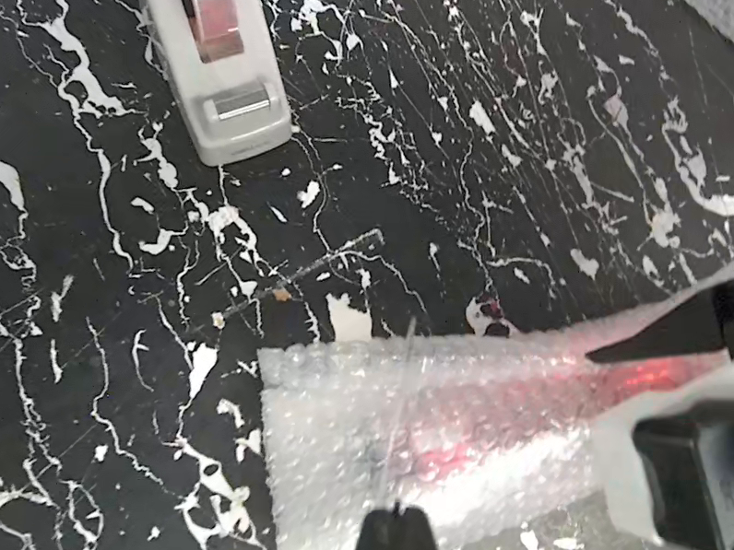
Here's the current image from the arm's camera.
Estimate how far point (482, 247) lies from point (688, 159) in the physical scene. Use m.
0.153 m
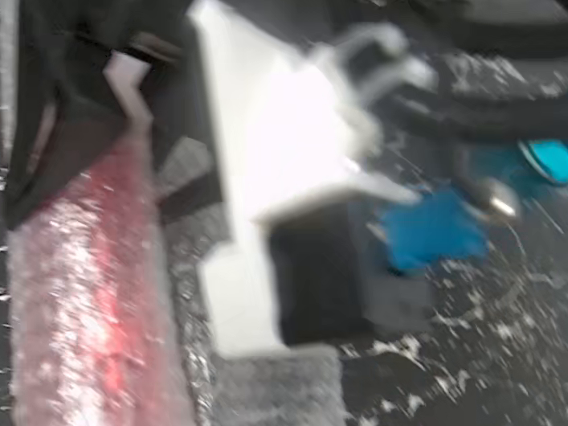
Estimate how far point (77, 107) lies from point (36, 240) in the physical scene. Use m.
0.052 m
